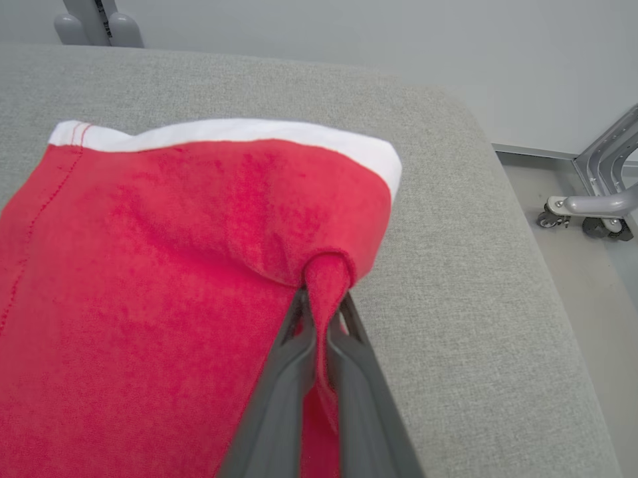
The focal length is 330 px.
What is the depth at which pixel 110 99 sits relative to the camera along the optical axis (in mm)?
242

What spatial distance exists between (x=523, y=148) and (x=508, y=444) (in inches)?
31.14

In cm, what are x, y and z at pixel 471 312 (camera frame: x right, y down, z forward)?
(9.5, 4.6, 20.2)

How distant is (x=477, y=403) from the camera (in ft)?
0.562

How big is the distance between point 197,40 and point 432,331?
560 mm

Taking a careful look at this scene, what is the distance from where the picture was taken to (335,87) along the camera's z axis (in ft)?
0.990

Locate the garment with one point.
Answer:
(157, 279)

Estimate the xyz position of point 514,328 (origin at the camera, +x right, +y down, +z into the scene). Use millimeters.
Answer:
(125, 57, 204)

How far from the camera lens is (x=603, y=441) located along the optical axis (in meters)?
0.182

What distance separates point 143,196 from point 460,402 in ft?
0.629

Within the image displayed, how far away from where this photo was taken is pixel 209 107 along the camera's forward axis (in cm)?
25.3

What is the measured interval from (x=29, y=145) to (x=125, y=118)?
0.198 feet

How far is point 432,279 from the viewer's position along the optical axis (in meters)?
0.206

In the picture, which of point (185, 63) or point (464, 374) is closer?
point (464, 374)

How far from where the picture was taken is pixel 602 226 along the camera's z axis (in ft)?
2.440

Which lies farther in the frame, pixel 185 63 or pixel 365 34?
pixel 365 34

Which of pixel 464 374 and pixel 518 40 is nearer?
pixel 464 374

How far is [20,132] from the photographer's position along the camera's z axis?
0.692ft
